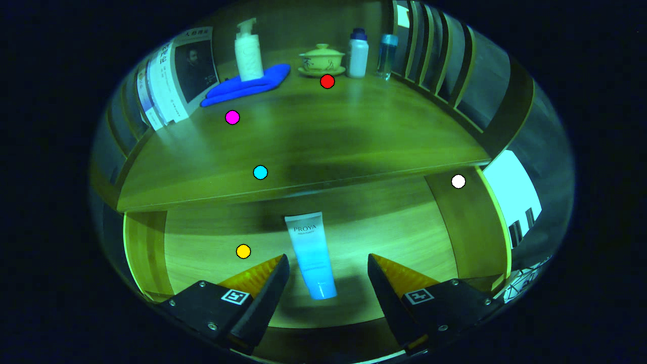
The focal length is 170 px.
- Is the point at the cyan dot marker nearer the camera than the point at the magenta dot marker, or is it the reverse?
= point at the cyan dot marker
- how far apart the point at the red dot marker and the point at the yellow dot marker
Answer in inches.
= 12.7
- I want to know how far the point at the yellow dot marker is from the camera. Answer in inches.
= 7.1
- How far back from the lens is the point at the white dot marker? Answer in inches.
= 6.8
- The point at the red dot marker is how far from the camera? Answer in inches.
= 8.8
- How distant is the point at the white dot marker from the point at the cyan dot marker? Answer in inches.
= 9.2
